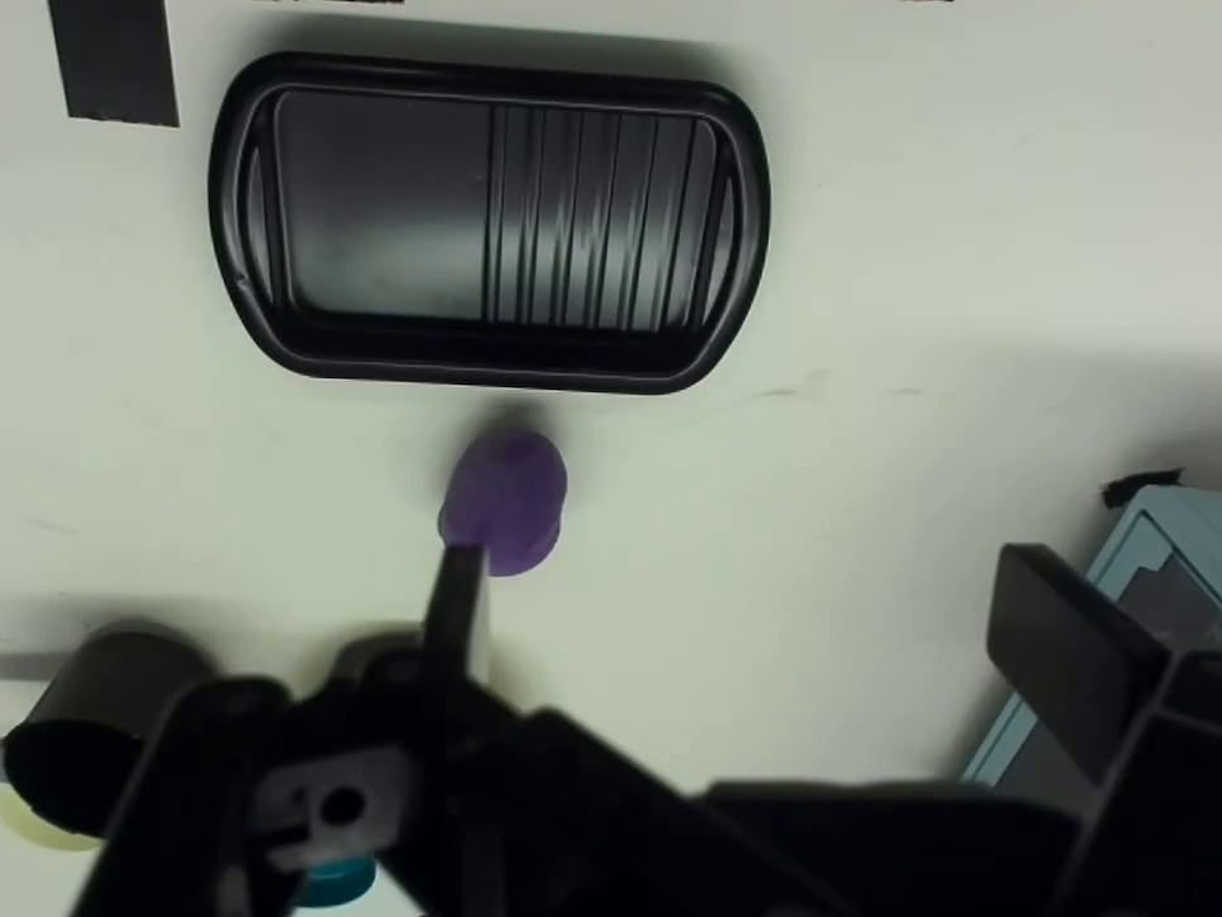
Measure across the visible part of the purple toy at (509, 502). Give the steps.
Real size ≈ 6.2 cm
Endpoints: (448, 485), (560, 516)
Apparent size = √((560 − 448)² + (516 − 485)²) = 116 px
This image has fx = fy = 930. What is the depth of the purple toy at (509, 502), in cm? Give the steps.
Depth = focal length × real size ÷ apparent size = 930 × 6.2 ÷ 116 = 49.7 cm
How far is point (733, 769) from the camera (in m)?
0.70
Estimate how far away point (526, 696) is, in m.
0.65
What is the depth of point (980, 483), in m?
0.55
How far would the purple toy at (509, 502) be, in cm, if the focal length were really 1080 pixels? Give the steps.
Depth = focal length × real size ÷ apparent size = 1080 × 6.2 ÷ 116 = 57.7 cm
